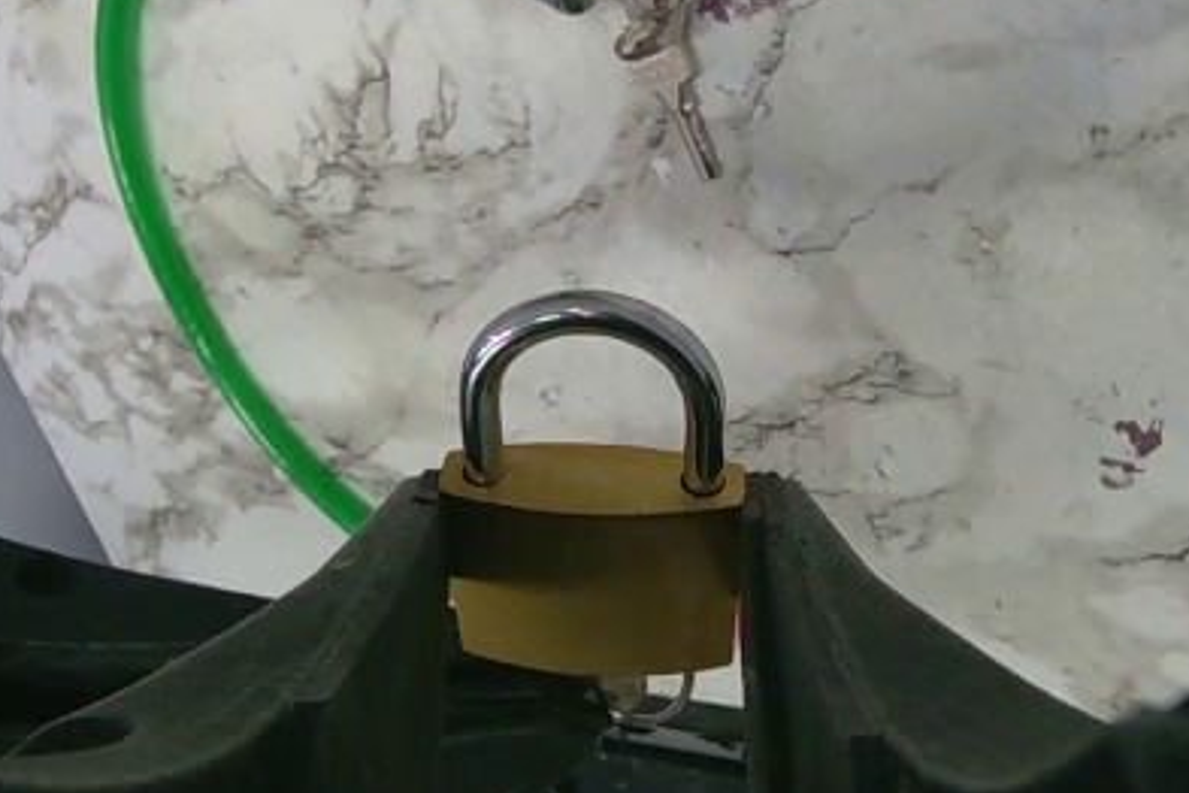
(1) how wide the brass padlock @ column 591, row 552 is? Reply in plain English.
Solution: Measured across, the brass padlock @ column 591, row 552 comes to 0.04 meters.
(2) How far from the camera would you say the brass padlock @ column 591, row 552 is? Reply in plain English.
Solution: The distance between the camera and the brass padlock @ column 591, row 552 comes out to 0.14 meters.
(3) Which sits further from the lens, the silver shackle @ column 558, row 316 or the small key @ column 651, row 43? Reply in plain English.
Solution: Of the two, the small key @ column 651, row 43 and the silver shackle @ column 558, row 316, the farther is the small key.
